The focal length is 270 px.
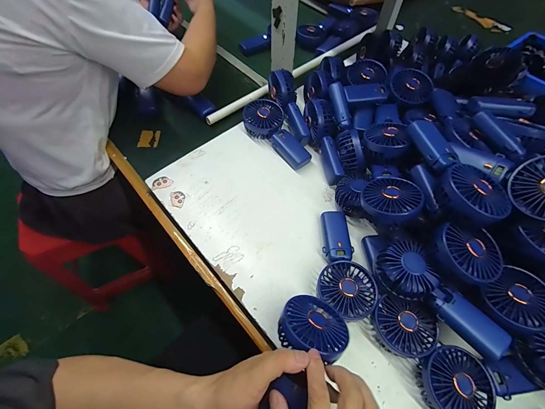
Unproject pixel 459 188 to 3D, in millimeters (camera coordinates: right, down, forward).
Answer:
(238, -20, 345)

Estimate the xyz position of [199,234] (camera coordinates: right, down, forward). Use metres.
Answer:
(-0.131, 0.054, 0.482)

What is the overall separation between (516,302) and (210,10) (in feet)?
2.719

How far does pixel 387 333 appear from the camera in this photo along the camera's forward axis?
38.6cm

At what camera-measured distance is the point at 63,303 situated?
3.853 ft

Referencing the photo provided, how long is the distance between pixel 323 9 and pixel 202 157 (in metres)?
0.835

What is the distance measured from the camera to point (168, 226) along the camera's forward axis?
520 millimetres

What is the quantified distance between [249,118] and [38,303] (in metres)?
1.305

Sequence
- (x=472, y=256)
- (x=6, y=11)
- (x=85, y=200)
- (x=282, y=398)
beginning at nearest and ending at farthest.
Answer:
1. (x=282, y=398)
2. (x=472, y=256)
3. (x=6, y=11)
4. (x=85, y=200)

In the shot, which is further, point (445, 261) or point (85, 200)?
point (85, 200)

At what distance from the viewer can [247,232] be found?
48.6 cm

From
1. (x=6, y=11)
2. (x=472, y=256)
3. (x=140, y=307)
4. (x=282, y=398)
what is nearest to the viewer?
(x=282, y=398)

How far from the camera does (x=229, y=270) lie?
0.450 metres

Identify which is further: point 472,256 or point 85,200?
point 85,200

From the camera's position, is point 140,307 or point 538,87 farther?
point 140,307

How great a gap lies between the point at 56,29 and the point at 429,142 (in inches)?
23.98

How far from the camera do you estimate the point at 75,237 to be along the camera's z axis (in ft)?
2.560

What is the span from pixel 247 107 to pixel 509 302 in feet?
1.829

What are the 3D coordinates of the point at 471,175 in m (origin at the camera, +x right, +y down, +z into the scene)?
(0.265, -0.039, 0.361)

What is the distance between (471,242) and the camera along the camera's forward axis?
0.357m

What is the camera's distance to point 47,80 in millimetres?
473

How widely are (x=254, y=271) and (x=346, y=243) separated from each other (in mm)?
161

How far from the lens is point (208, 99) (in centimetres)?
66.0
